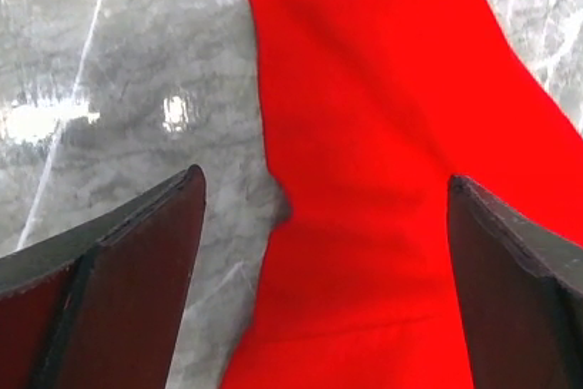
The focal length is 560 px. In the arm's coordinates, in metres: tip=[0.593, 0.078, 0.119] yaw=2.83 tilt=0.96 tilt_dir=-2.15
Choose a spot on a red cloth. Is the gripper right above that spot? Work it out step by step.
Red cloth: pixel (396, 87)
Going straight down, the gripper lands at: (252, 165)
Gap right in the picture ≈ 0.066 m
Gap up in the picture ≈ 0.036 m
Picture right, in the arm's axes = (cos(yaw), sin(yaw)) = (cos(2.83), sin(2.83)) = (-0.952, 0.307)
Picture up, in the arm's axes = (-sin(yaw), cos(yaw)) = (-0.307, -0.952)
Move = gap right × picture right + gap up × picture up = 0.066 × (-0.952, 0.307) + 0.036 × (-0.307, -0.952) = (-0.074, -0.014) m
Target = tip + move = (0.593, 0.078) + (-0.074, -0.014) = (0.519, 0.064) m
Length of the move = √((-0.074)² + (-0.014)²) = 0.075 m
Lined up (within 0.02 m)? 0.075 ≥ 0.02, so no
